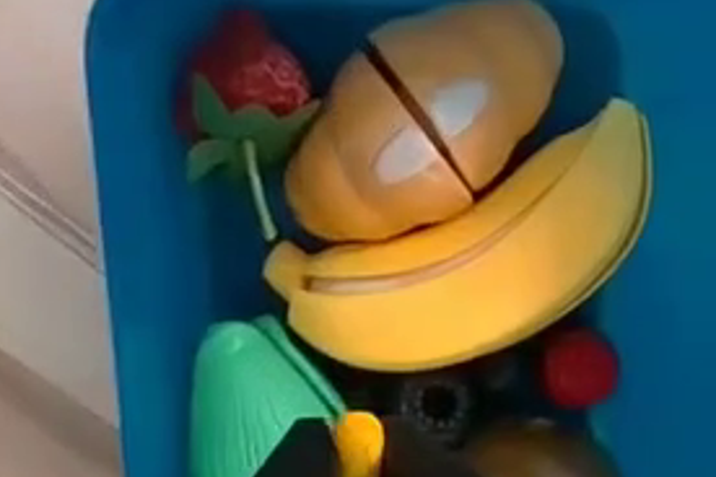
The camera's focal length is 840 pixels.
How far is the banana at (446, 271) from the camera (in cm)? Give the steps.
Real size ≈ 8.7 cm
Opposite edges: (302, 334), (650, 184)
Size in pixels = √((650 − 302)² + (334 − 184)²) = 379 px
Depth = focal length × real size / size in pixels = 840 × 8.7 / 379 = 19.3 cm
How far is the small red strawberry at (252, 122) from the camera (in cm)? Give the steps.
Real size ≈ 2.8 cm
Opposite edges: (179, 99), (298, 137)
Size in pixels = √((298 − 179)² + (137 − 99)²) = 125 px
Depth = focal length × real size / size in pixels = 840 × 2.8 / 125 = 18.8 cm
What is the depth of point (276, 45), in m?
0.187
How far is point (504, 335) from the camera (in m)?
0.193
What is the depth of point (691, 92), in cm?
17.9
